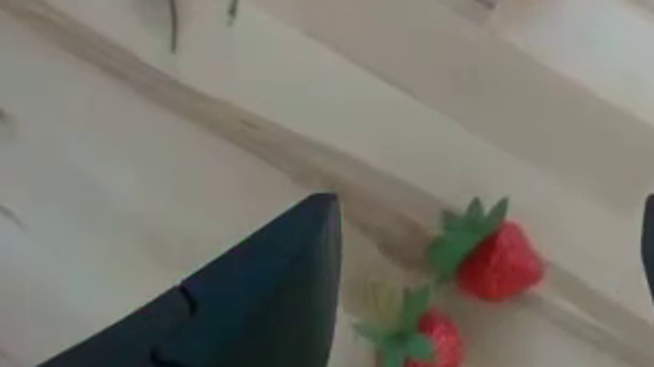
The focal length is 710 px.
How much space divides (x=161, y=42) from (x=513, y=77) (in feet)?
0.49

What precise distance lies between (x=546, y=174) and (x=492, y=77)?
1.88 inches

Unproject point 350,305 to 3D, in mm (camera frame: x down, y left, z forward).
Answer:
(47, -10, 284)

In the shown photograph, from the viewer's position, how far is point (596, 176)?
28.9 cm

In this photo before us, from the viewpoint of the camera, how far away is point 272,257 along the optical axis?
0.08 meters

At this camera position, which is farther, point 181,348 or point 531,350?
point 531,350

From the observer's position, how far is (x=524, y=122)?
0.29 meters

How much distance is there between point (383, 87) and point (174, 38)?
0.09 meters

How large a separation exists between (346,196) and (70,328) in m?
0.11

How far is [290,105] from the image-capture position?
29.6 centimetres

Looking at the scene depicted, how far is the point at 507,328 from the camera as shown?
0.28m

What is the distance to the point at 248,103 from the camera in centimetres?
29.6

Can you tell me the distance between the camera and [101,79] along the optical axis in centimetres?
29.9

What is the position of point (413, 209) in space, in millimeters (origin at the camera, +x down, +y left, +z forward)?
(10, -36, 289)

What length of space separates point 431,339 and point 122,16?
18.0 centimetres

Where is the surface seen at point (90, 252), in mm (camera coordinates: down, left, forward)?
(25, 87, 289)

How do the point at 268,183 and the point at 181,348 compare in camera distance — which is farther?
the point at 268,183

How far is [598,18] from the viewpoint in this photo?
11.79 inches

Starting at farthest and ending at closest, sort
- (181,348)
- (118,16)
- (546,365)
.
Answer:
(118,16)
(546,365)
(181,348)

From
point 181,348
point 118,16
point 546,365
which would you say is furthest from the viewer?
point 118,16

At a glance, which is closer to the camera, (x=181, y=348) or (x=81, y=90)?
(x=181, y=348)

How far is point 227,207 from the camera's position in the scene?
0.953 ft

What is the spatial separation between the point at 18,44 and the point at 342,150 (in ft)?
0.45
